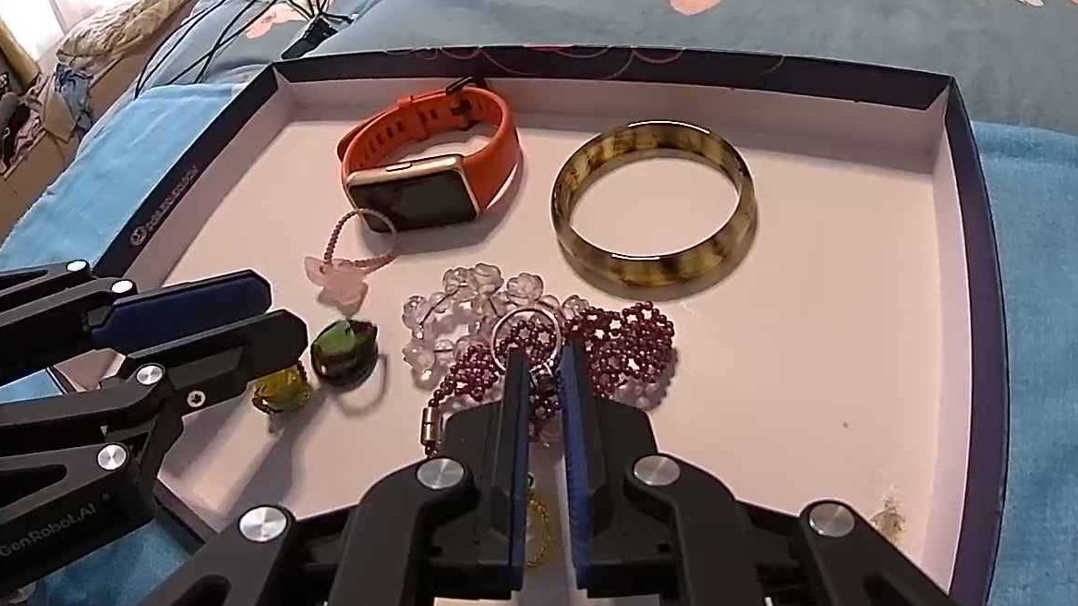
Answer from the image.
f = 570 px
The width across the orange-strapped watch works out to 6.0 cm.
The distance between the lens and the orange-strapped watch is 17.9 cm.
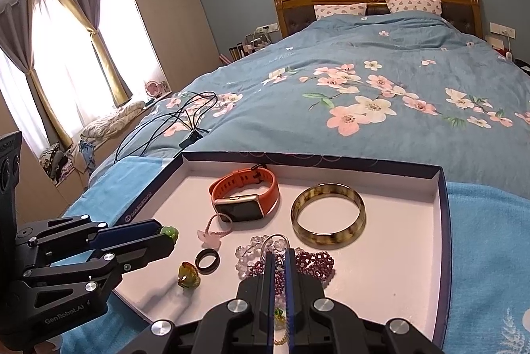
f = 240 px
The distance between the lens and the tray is 15.2 cm.
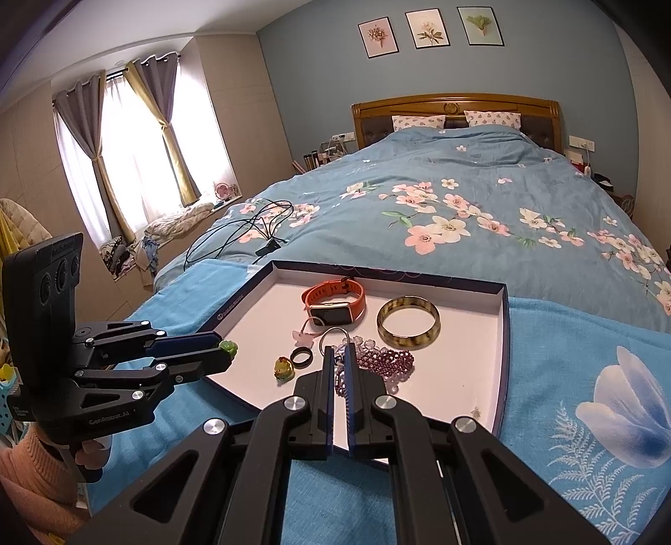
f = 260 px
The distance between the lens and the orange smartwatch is 25.8 cm.
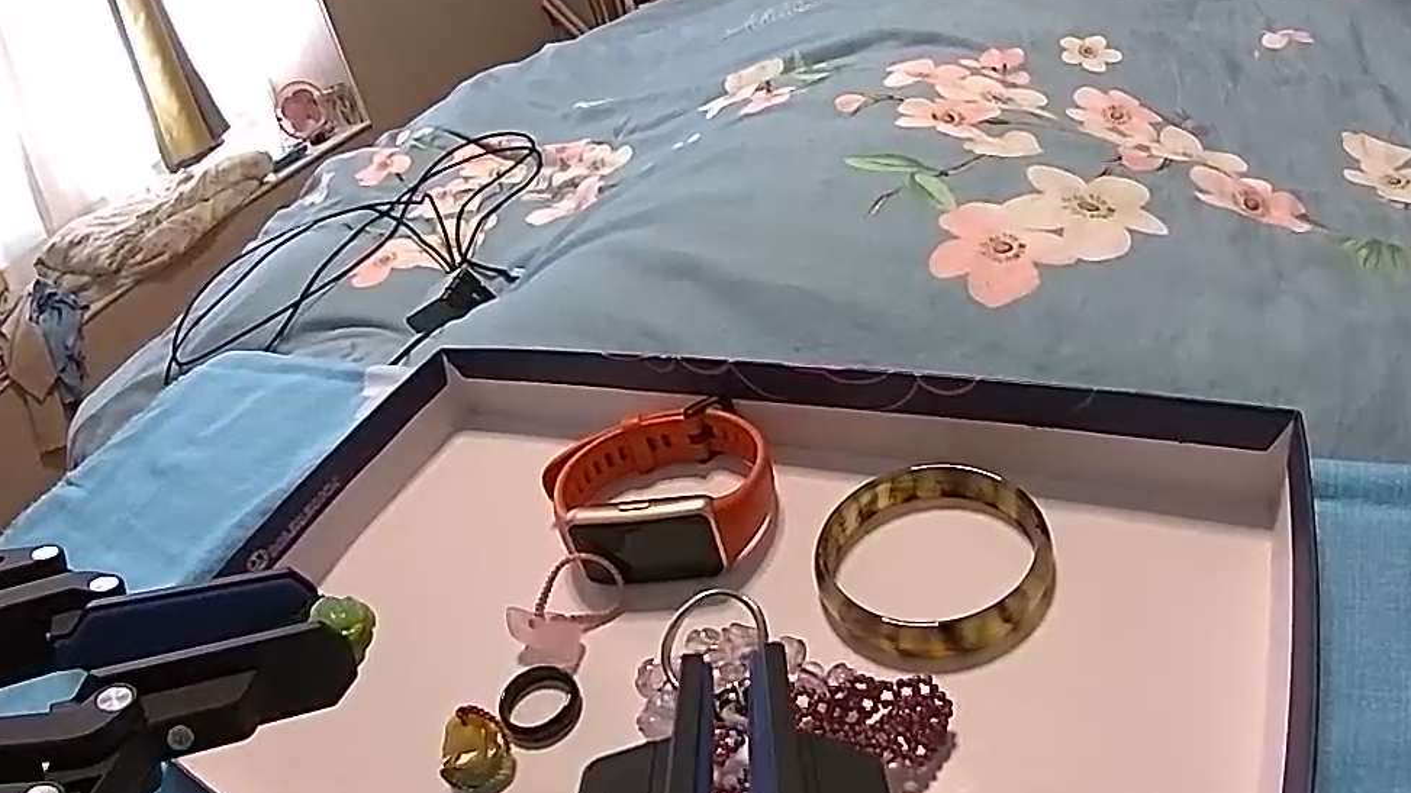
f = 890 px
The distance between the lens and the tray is 17.4 cm.
